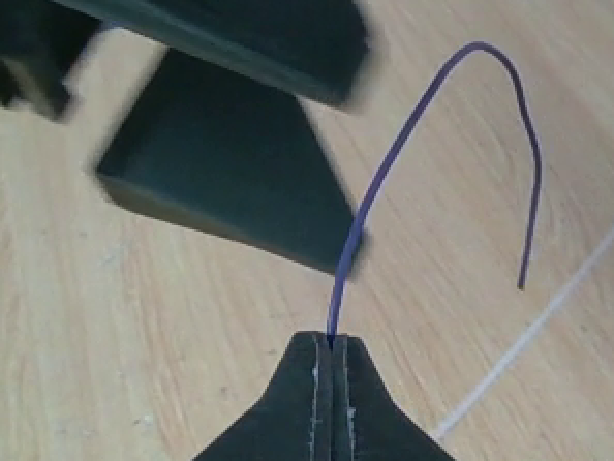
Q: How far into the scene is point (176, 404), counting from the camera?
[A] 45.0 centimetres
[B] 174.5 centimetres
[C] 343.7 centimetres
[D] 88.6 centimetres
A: A
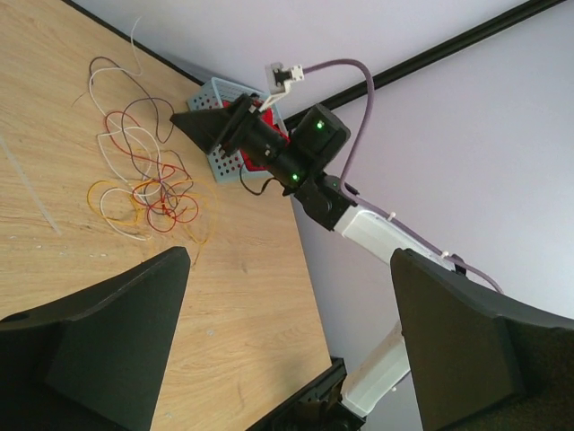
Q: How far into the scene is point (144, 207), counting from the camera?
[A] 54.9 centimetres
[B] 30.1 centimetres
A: A
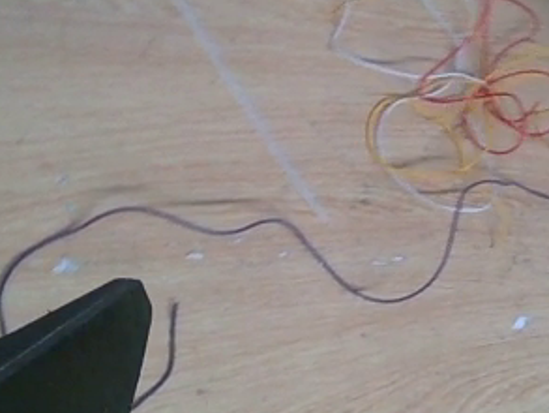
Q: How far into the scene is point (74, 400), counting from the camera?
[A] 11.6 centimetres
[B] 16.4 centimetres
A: A
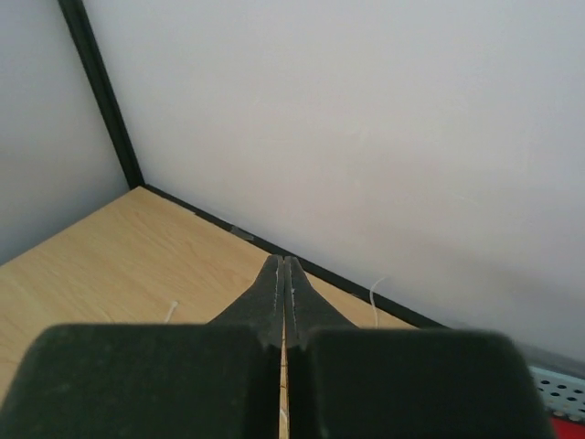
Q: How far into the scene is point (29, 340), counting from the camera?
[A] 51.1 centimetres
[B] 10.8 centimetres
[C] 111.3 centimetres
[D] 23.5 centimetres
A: A
